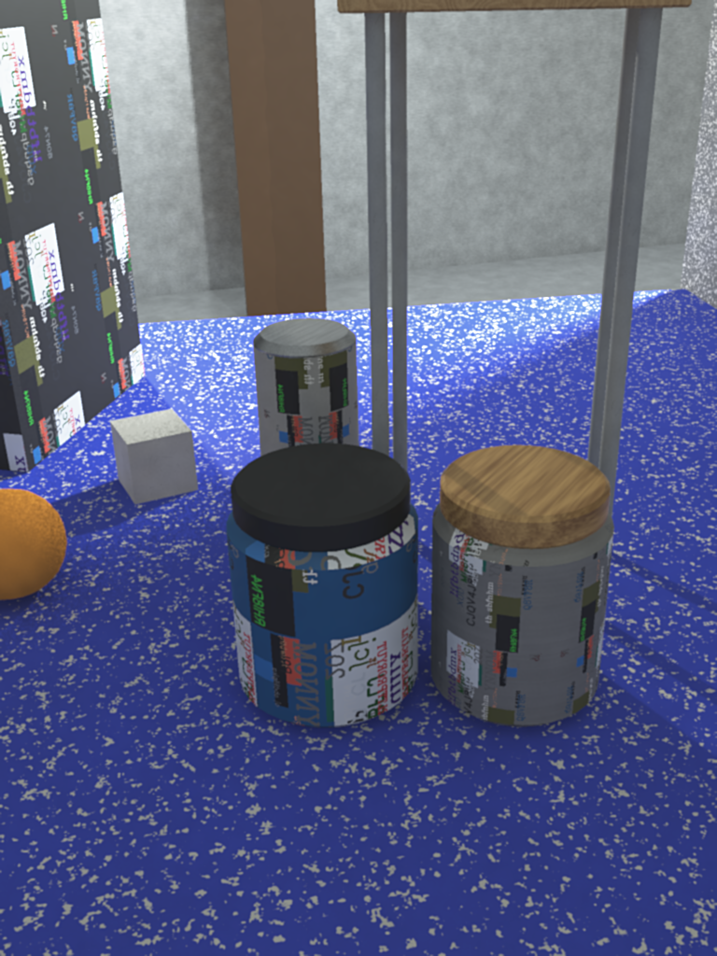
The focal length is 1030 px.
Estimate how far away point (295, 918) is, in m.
0.361
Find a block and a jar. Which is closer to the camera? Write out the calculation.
Block: pixel (154, 456), depth ≈ 63.8 cm
Jar: pixel (520, 583), depth ≈ 41.0 cm
Depths: 41.0 < 63.8
Closer: jar
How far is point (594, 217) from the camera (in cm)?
402.5
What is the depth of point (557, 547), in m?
0.409
